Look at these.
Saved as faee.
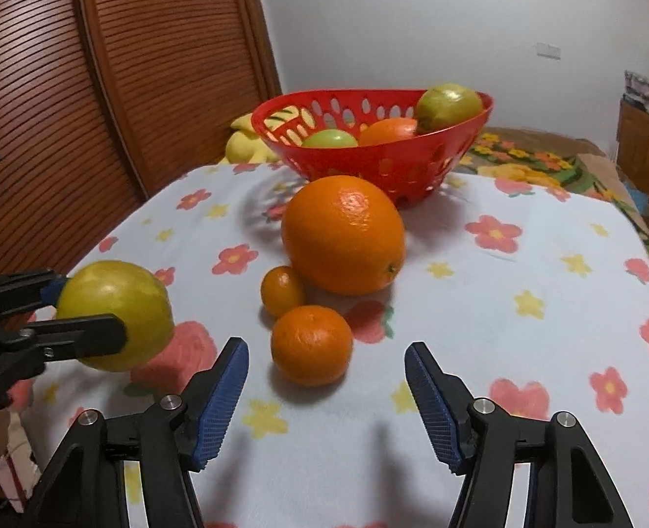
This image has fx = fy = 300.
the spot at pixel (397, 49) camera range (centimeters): 157.8
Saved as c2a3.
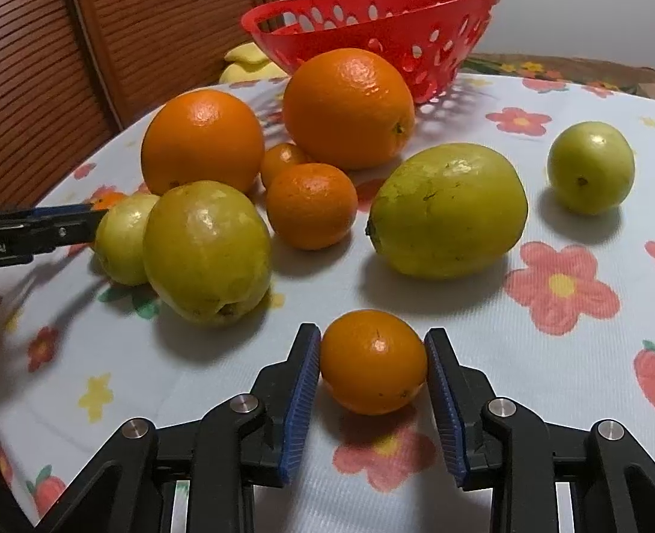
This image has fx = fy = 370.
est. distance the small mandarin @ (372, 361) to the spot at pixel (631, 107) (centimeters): 35.0
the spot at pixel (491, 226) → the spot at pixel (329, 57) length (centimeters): 14.3
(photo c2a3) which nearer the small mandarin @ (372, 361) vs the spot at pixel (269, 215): small mandarin @ (372, 361)
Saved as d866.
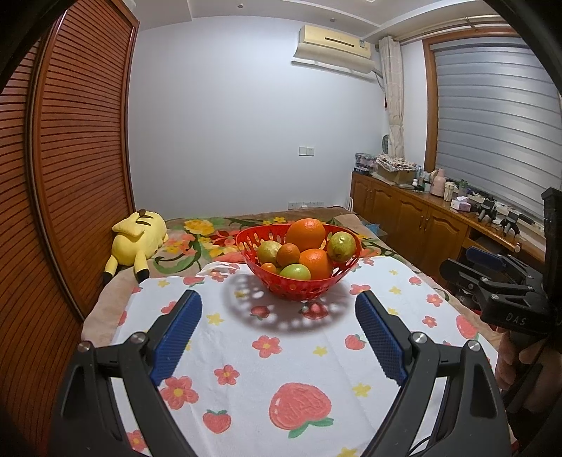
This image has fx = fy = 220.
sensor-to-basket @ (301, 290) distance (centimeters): 34.8
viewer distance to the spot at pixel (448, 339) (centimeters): 27.3
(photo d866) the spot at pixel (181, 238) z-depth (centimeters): 115.8
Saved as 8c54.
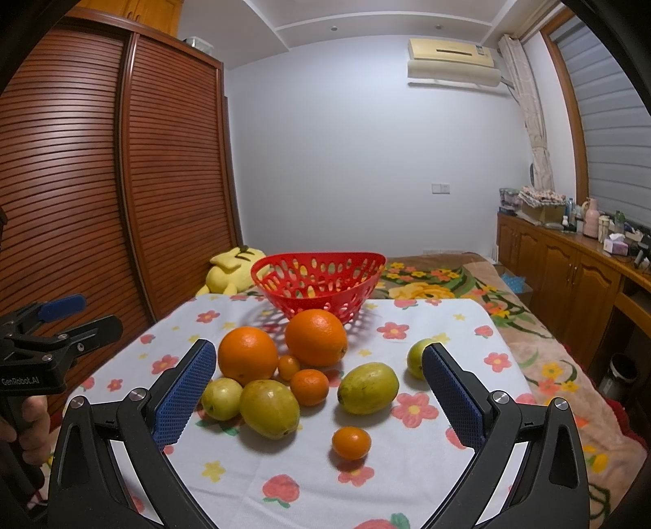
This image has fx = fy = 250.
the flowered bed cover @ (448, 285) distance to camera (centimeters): 113.3
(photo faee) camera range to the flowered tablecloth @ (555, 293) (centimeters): 17.6
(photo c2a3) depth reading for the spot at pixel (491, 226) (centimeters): 12.7
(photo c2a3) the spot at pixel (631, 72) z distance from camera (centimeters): 87.3
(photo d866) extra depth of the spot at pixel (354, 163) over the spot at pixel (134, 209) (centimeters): 124.7
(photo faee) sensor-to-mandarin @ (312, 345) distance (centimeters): 14.6
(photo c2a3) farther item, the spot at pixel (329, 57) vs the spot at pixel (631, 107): spot at pixel (631, 107)
